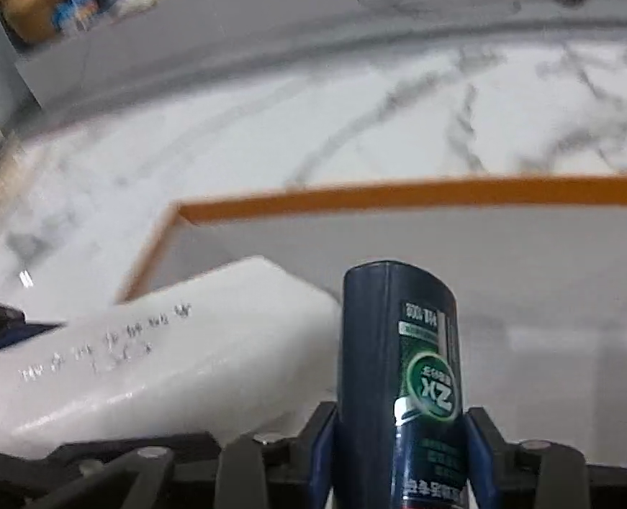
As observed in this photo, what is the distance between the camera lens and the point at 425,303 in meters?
0.139

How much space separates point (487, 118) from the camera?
0.443m

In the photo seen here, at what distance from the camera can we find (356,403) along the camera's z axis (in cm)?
12.3

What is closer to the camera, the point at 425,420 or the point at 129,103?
the point at 425,420

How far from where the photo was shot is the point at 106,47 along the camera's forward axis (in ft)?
6.945

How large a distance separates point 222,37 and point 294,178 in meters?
1.676

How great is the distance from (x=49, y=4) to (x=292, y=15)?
1.289 metres

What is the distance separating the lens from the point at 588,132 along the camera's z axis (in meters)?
0.387

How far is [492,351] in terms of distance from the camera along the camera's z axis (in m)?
0.291

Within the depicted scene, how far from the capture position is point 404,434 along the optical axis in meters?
0.114

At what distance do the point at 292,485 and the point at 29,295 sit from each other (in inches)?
21.63

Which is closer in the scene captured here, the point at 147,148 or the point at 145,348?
the point at 145,348

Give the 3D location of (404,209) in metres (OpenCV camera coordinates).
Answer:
(0.042, -0.021, 0.251)

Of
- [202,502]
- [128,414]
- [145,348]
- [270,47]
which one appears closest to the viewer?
[202,502]

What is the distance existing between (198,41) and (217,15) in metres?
0.153

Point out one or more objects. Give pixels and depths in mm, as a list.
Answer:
- dark blue bottle (402, 382): 123 mm
- case (154, 353): 161 mm

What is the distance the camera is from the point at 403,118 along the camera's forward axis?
48.4 centimetres

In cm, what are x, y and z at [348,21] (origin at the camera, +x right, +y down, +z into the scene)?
(9.4, -79.8, 173.1)
